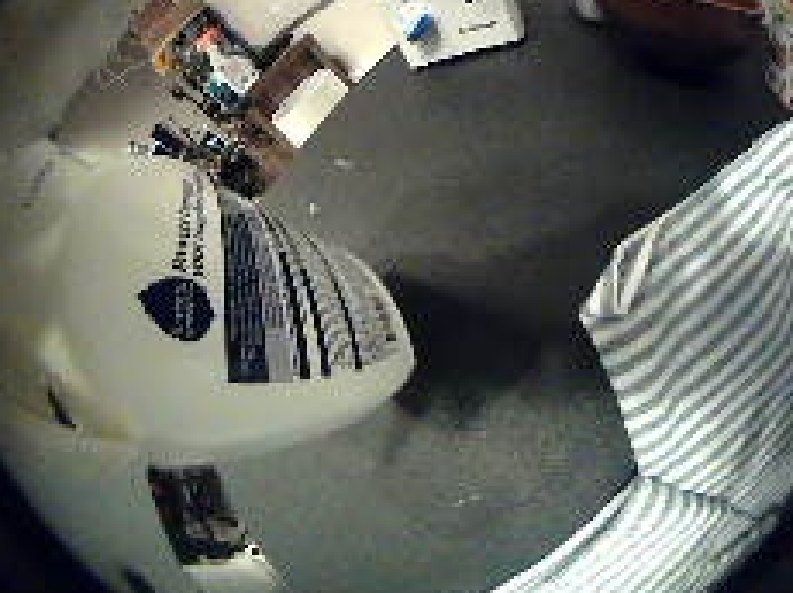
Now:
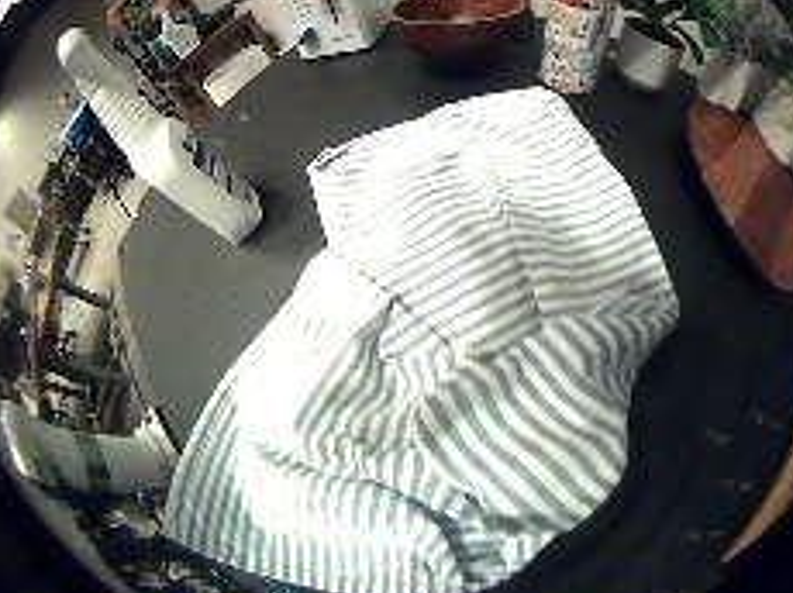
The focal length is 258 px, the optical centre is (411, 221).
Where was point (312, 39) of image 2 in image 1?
[427, 34]
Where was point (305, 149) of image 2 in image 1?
[502, 230]
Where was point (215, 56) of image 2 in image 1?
[280, 86]
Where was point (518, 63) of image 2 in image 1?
[732, 68]
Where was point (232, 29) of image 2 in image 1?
[292, 55]
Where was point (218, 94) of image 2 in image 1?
[291, 131]
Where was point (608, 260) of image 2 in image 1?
out of view
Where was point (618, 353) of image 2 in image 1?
out of view
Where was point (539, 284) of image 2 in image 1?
out of view
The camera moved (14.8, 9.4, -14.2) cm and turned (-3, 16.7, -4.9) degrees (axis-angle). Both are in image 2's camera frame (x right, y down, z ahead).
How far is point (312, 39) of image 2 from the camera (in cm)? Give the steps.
Match in image 1: (427, 34)
Lens distortion: too large to triangulate
Depth by eye ≈ 41.0 cm
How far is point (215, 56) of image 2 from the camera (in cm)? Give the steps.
Match in image 1: (280, 86)
Lens distortion: too large to triangulate
Depth by eye ≈ 82.8 cm
